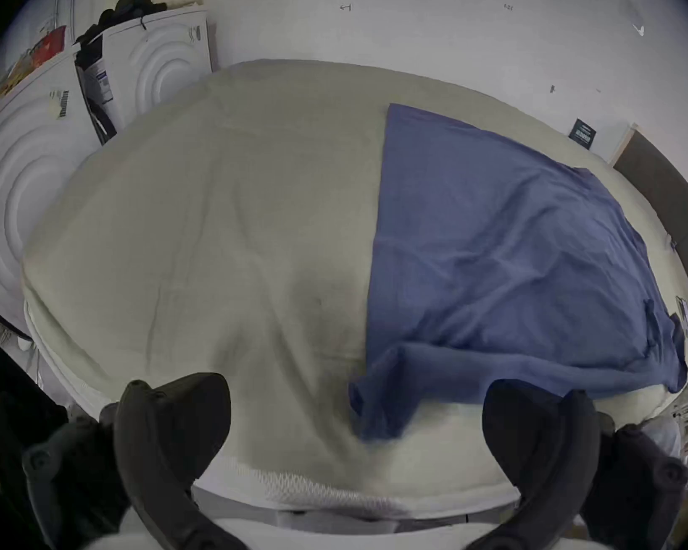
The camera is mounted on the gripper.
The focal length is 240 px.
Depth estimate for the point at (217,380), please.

approximately 0.078 m

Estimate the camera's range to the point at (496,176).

approximately 0.275 m

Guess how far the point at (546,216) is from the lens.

approximately 0.241 m

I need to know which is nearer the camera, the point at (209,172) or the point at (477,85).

the point at (209,172)

